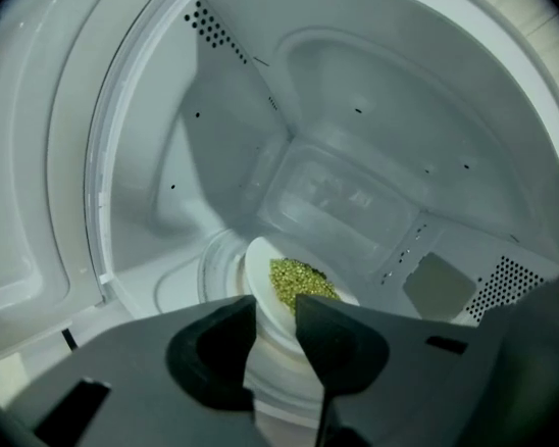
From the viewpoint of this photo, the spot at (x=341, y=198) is 25.4 centimeters away.
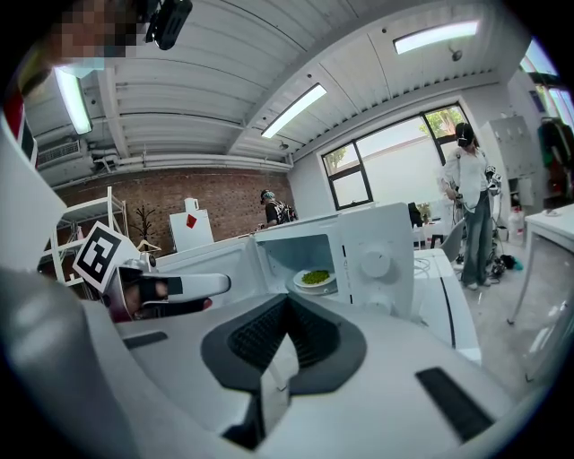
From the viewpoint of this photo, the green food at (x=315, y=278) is 40.1 centimeters away.
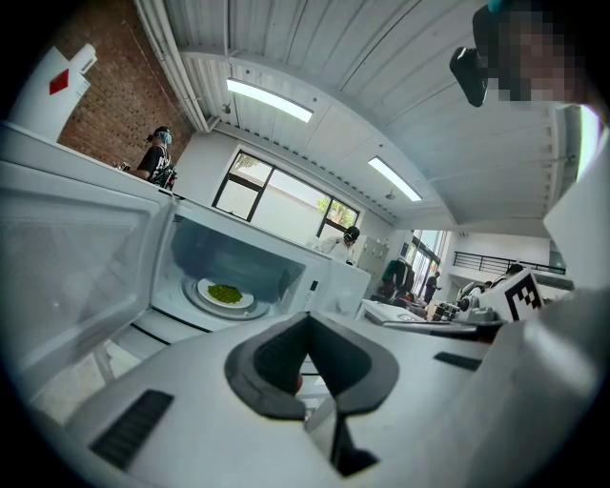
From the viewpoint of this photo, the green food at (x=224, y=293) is 32.9 centimeters away.
